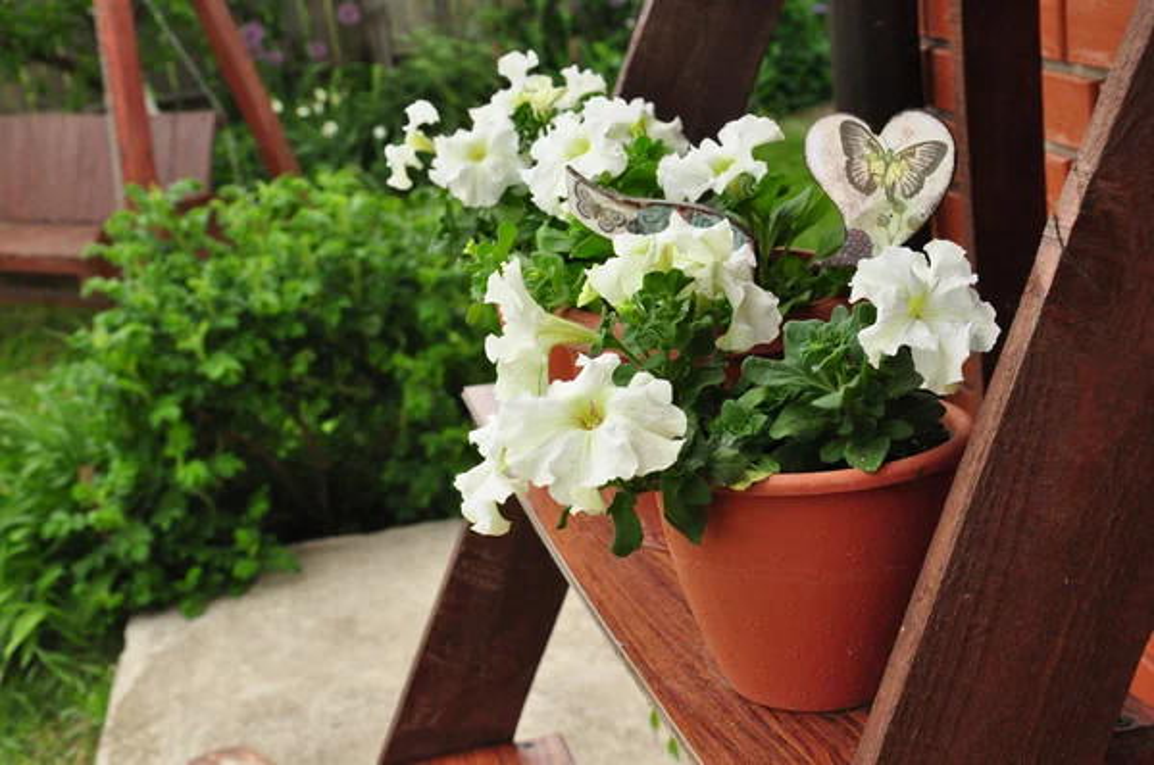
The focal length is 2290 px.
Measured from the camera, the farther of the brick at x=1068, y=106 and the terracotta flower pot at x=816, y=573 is the brick.
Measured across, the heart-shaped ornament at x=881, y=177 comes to 9 centimetres.
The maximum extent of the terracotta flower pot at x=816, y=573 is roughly 21 centimetres.
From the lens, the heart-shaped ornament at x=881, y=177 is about 147 centimetres away.
